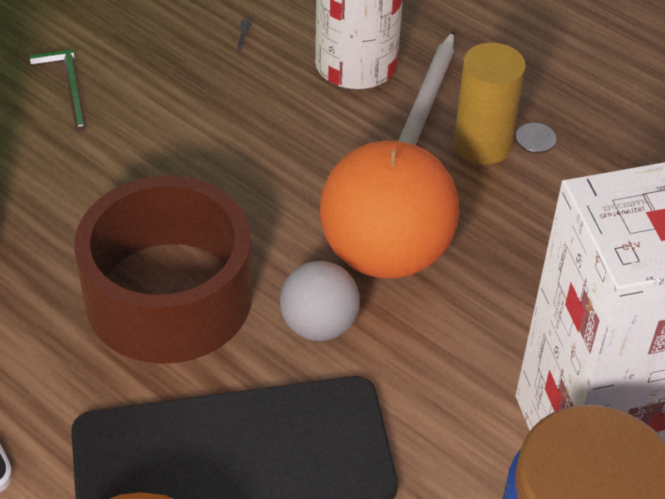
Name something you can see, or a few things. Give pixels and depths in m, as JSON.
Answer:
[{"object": "hex key", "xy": [71, 81], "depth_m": 0.860}, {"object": "pen", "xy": [428, 91], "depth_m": 0.854}]

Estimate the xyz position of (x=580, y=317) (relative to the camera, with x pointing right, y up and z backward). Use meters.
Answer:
(0.109, -0.030, -0.601)

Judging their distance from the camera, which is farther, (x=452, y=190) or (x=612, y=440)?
(x=452, y=190)

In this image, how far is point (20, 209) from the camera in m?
0.797

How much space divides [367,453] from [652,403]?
143 mm

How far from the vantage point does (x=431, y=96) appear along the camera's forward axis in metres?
0.854

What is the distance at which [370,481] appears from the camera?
0.673m

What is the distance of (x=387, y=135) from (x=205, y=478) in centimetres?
26.8

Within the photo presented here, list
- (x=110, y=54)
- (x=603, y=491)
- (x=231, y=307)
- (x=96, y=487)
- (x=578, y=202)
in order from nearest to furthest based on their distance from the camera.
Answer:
(x=603, y=491)
(x=578, y=202)
(x=96, y=487)
(x=231, y=307)
(x=110, y=54)

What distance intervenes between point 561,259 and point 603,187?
4.1cm

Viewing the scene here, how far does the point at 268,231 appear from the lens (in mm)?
790

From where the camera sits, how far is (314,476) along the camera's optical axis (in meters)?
0.674

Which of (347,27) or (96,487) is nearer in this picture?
(96,487)

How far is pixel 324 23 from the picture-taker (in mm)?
837

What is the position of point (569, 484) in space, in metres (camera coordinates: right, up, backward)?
(0.095, -0.094, -0.546)

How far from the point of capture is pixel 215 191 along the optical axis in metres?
0.744

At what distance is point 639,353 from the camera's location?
1.954ft

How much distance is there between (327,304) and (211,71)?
0.234 metres
